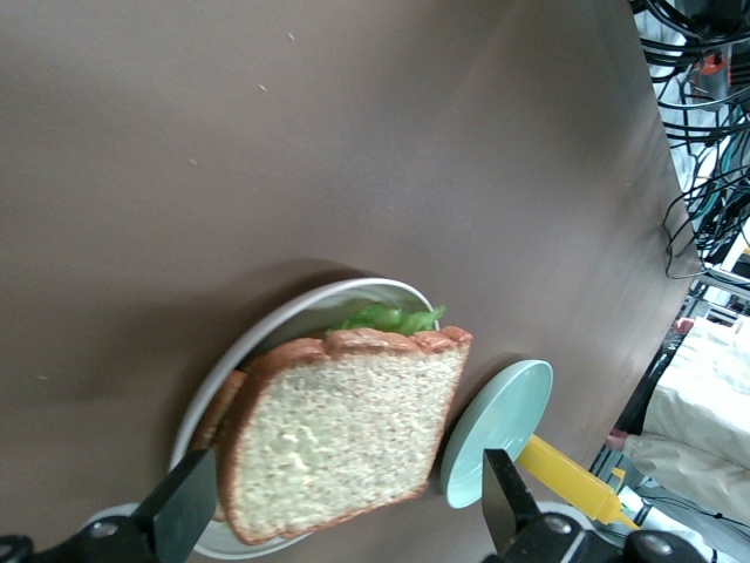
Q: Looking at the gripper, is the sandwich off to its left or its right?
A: Left.
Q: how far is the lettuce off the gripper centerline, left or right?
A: Right: 1.0 cm.
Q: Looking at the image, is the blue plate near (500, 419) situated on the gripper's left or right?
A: Right.
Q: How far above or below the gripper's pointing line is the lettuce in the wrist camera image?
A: Up: 3.4 cm.
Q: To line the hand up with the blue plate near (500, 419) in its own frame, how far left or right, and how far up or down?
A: Right: 15.7 cm, down: 13.2 cm.
